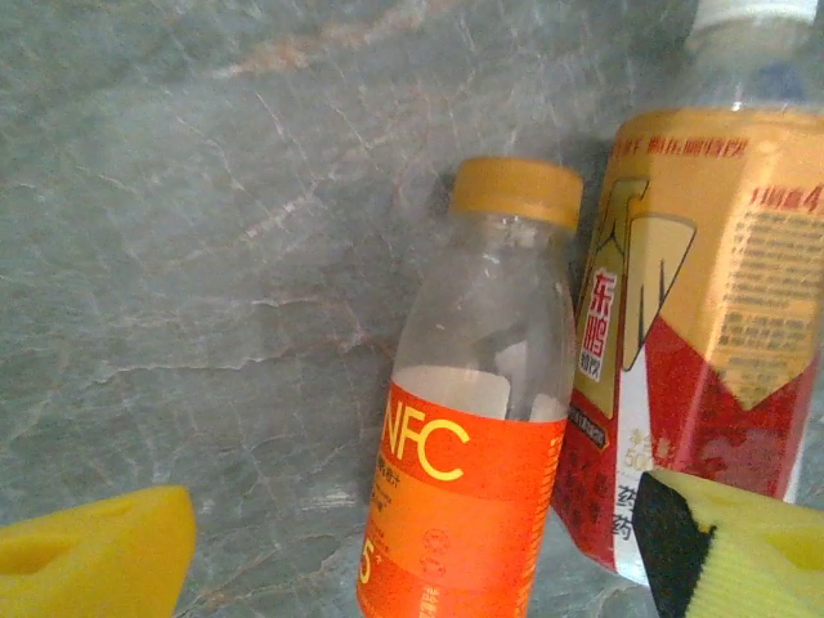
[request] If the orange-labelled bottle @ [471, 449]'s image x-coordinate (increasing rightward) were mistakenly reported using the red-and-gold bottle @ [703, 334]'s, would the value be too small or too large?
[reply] too large
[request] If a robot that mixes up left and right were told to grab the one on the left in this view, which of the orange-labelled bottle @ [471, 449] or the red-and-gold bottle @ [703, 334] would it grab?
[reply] the red-and-gold bottle
